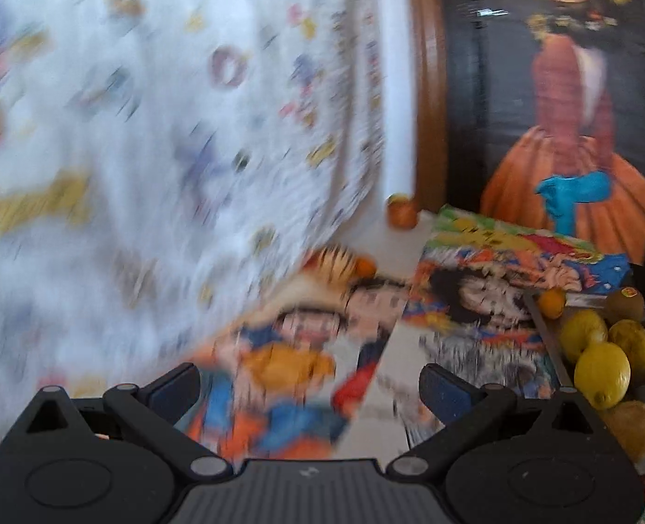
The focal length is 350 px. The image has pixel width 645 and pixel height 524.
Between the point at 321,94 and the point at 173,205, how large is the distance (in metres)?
0.231

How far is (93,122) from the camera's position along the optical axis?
143mm

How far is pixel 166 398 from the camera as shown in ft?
0.314

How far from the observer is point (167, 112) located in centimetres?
18.6

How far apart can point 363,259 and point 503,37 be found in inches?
31.56

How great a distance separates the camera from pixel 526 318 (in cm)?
34.4

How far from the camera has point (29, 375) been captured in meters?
0.131

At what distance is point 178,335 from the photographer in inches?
9.22

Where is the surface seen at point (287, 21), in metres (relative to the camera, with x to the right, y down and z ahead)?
(-0.032, -0.233, 0.271)

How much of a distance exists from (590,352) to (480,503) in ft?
0.830

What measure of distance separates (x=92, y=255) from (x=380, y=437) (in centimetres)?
20.7

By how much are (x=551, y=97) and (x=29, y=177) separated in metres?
1.047

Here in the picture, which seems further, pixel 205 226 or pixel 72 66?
pixel 205 226

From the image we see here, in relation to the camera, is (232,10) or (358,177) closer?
(232,10)

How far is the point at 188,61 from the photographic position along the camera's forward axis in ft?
0.618

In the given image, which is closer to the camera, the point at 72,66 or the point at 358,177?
the point at 72,66

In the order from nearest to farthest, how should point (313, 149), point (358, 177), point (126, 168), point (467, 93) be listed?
point (126, 168) < point (313, 149) < point (358, 177) < point (467, 93)

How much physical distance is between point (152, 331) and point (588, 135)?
1058 millimetres

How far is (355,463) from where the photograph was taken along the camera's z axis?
0.191 feet

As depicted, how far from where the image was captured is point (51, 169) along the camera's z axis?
5.01 inches

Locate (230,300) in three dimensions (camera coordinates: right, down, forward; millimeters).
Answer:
(-76, 32, 276)

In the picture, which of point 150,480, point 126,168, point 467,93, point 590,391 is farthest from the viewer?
point 467,93

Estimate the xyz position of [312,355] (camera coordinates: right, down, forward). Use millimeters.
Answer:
(-8, 82, 293)
